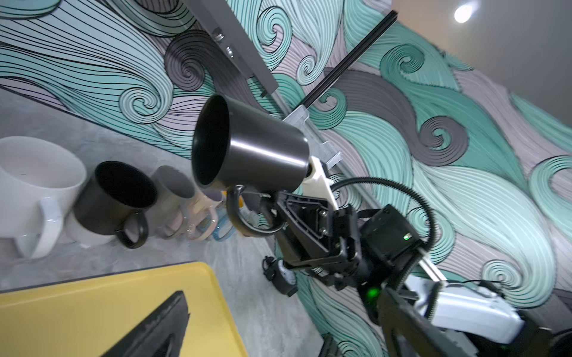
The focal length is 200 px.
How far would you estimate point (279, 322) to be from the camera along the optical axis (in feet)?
1.780

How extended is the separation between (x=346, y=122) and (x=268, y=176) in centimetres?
72.2

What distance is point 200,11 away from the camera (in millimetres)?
352

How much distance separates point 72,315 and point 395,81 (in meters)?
1.012

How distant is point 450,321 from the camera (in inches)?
12.28

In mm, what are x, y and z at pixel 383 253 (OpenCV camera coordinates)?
(135, 88, 268)

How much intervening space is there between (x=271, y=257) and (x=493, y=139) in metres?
0.800

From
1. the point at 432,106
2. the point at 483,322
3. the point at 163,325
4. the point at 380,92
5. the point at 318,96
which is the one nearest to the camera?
the point at 163,325

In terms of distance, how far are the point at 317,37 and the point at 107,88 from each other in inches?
26.19

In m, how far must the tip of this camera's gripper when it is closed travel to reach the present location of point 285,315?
0.576

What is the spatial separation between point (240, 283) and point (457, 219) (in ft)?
2.266

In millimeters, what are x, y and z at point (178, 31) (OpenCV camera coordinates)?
(-251, -347, 487)

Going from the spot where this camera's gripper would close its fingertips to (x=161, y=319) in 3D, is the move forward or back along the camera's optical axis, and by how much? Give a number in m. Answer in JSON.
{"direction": "back", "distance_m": 0.019}

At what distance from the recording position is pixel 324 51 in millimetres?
797

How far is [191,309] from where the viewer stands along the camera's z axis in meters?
0.365

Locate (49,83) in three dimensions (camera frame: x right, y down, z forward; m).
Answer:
(-0.484, -0.197, 0.418)

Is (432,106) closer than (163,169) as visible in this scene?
No

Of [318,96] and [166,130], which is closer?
[166,130]

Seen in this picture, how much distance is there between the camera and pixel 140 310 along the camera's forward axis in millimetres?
302

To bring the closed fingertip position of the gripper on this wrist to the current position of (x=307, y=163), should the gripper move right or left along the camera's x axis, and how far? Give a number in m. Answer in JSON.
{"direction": "right", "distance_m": 0.028}

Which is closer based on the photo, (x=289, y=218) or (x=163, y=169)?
(x=289, y=218)

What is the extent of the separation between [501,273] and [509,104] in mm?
485

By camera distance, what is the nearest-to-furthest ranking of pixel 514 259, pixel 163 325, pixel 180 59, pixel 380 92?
pixel 163 325
pixel 180 59
pixel 514 259
pixel 380 92

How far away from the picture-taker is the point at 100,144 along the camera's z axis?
0.453 meters

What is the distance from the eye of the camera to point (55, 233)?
0.764 ft

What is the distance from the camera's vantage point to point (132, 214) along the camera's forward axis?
0.297 m

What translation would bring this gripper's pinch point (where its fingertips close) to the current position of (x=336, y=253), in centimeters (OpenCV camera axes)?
(5.7, 1.7, 11.5)
